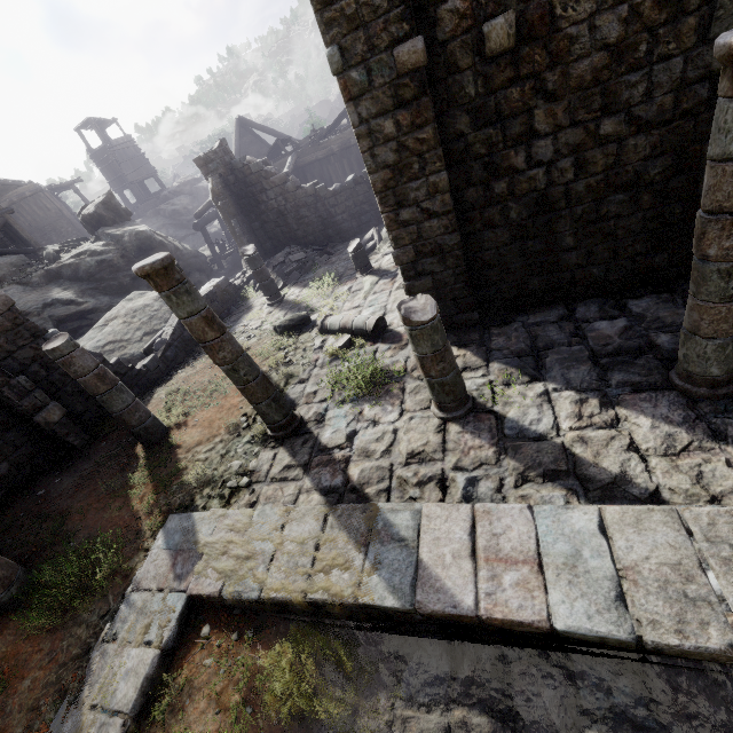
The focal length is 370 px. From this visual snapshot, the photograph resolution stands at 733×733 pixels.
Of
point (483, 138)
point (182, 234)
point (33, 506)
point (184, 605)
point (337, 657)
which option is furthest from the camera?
point (182, 234)

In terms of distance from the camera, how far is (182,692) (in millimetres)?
4473

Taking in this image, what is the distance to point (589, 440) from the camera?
5035mm

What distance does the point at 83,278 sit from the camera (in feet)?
61.1

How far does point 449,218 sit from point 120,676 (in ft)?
27.3

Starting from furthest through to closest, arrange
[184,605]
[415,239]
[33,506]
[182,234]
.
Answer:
[182,234] → [33,506] → [415,239] → [184,605]

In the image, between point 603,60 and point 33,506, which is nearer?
point 603,60

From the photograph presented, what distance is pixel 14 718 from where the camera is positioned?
4684 millimetres

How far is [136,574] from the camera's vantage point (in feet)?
18.8

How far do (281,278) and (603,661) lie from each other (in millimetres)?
14922

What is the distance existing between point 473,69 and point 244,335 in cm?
989

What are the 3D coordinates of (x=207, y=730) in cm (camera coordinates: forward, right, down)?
(412, -179, 409)

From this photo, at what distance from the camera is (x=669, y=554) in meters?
3.49

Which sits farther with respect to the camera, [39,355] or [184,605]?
[39,355]

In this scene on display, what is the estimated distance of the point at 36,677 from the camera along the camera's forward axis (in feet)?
16.5

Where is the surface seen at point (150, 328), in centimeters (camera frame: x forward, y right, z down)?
(1468, -865, -154)

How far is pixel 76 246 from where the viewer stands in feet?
69.5

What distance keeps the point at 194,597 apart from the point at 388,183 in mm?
7199

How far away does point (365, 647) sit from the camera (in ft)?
14.1

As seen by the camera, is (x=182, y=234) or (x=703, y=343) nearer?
(x=703, y=343)

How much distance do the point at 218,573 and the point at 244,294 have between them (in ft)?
41.6

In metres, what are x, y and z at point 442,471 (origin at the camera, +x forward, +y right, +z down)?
(5.49, 1.14, 1.57)

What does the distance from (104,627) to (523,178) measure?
9.68 m
